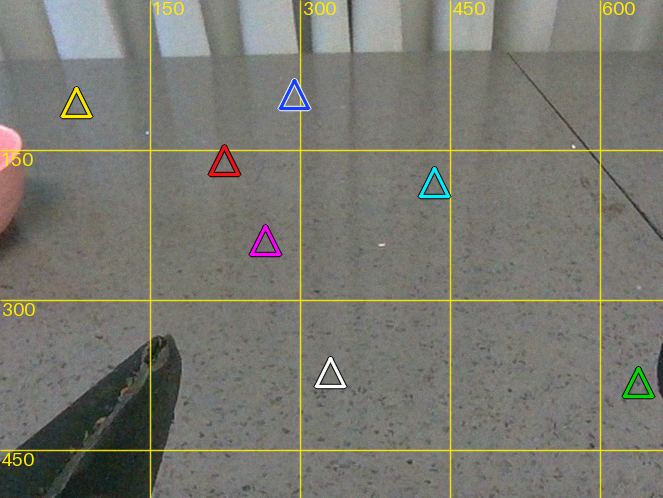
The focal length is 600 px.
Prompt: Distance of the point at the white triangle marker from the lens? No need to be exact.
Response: That's 11 in.

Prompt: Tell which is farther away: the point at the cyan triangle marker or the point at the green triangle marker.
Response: The point at the cyan triangle marker, I'd say.

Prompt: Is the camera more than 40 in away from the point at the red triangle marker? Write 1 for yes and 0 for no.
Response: 0

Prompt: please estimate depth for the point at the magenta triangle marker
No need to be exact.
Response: Approximately 14 in.

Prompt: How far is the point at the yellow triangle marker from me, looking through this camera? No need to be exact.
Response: Its depth is about 23 in.

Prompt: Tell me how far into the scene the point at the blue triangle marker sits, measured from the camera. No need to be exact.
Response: Maybe 23 in.

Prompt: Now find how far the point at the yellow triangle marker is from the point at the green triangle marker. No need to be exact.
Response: Looks like 22 in.

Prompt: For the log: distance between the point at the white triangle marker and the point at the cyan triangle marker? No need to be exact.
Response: Around 8 in, point to point.

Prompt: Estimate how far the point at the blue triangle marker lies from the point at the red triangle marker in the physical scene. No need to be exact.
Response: That's roughly 6 in.

